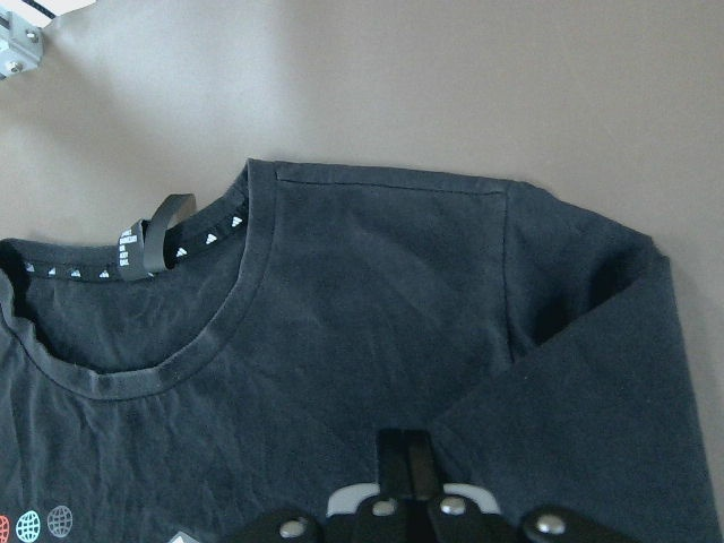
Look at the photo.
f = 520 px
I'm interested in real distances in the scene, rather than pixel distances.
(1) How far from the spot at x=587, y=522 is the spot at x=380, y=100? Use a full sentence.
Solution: The real-world distance between the spot at x=380, y=100 and the spot at x=587, y=522 is approximately 238 mm.
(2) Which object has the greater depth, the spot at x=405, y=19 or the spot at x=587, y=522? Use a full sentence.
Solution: Of the spot at x=405, y=19 and the spot at x=587, y=522, the one farther from the camera is the spot at x=405, y=19.
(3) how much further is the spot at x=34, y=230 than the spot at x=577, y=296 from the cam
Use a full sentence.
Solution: The spot at x=34, y=230 is more remote from the camera than the spot at x=577, y=296 by 113 mm.
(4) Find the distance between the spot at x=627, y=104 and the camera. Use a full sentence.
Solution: The spot at x=627, y=104 appears at a camera distance of 249 mm.
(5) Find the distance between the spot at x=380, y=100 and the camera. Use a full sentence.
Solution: Along the camera's viewing axis, the spot at x=380, y=100 is 287 mm out.
